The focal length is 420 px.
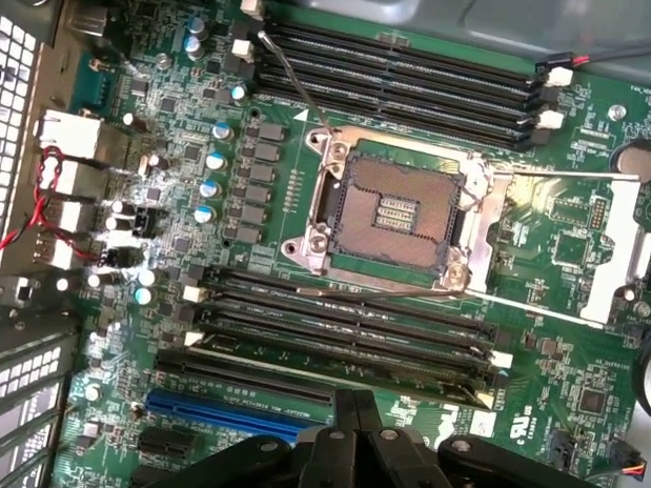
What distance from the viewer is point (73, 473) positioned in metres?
0.208

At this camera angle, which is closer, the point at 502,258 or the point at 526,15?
the point at 526,15

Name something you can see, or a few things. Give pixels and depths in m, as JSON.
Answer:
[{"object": "open CPU socket", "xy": [392, 212], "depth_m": 0.209}, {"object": "ram", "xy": [334, 362], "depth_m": 0.196}]

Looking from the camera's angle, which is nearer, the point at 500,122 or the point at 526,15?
the point at 526,15

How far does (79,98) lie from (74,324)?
0.110 meters

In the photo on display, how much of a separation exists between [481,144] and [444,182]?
2.7cm

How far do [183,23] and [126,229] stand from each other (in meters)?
0.107

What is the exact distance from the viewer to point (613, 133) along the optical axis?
0.689 ft

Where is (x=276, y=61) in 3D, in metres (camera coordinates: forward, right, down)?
(0.203, -0.024, -0.090)

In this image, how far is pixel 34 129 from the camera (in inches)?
6.82

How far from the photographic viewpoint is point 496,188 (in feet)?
0.652

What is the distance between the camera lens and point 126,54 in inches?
7.99

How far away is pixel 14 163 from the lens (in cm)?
16.8

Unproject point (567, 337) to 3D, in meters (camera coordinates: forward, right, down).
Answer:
(0.211, 0.124, 0.048)

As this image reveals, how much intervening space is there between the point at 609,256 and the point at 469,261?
7.5cm

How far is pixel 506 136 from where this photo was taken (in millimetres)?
204

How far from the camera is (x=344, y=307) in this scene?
20.8 centimetres
